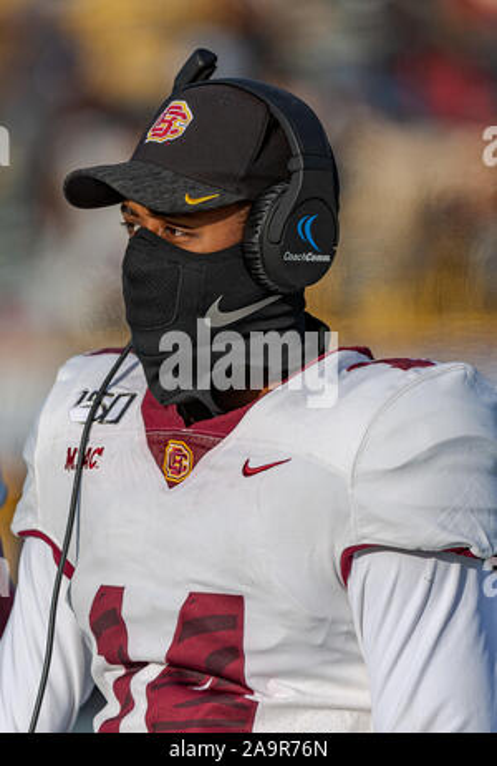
Prompt: Compute the depth of the black headphone ear cup in camera coordinates.
Response: Approximately 1.47 m

Prompt: Please determine how far apart the black headphone ear cup at x=257, y=237 and the black baseball cap at x=193, y=156 are.
Response: Approximately 0.10 m

Prompt: Range to the black baseball cap?
Response: Approximately 1.48 m

Prompt: What's the range from the camera to the black balaclava?
Response: Approximately 1.47 m

Prompt: How far away does the cap brim sit from the point where this was shot?
Response: Approximately 1.46 m

Prompt: what depth is the surface at x=111, y=511 at
Response: Approximately 1.50 m

